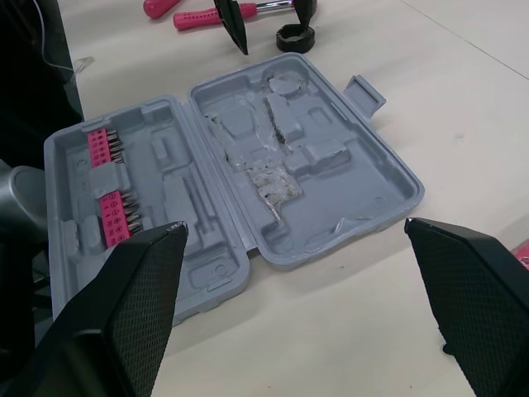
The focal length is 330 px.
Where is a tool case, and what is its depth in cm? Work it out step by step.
Location: (273, 163)
Edge pixels: (50, 250), (380, 139)
Apparent size = √((380 − 50)² + (250 − 139)²) = 348 px
Real size ≈ 25.2 cm
Depth = focal length × real size / apparent size = 330 × 25.2 / 348 = 23.9 cm
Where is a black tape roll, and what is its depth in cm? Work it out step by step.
Location: (293, 39)
Edge pixels: (276, 38), (314, 38)
Apparent size = 314 − 276 = 38 px
Real size ≈ 4.1 cm
Depth = focal length × real size / apparent size = 330 × 4.1 / 38 = 35.6 cm
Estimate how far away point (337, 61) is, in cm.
34.2
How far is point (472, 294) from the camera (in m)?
0.070
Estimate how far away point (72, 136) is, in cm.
29.0
